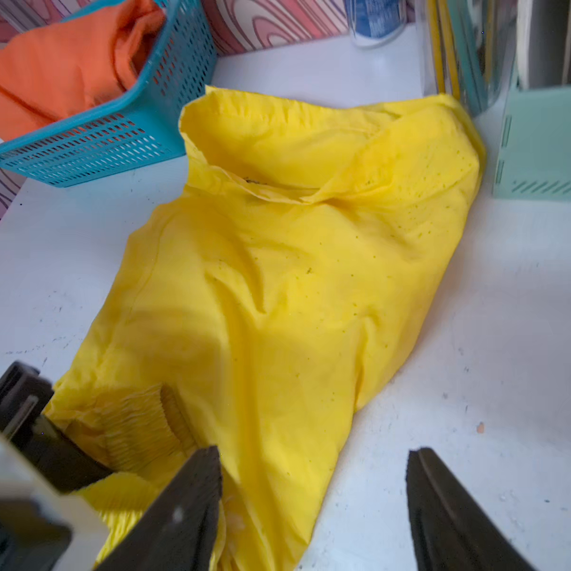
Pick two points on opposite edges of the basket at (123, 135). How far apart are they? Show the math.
Actual span ≈ 33.7 cm
Edges: (26, 176), (214, 46)
Span in pixels = √((214 − 26)² + (176 − 46)²) = 229 px
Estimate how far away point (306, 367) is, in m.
0.25
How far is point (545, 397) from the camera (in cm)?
20.0
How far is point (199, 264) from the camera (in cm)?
29.2
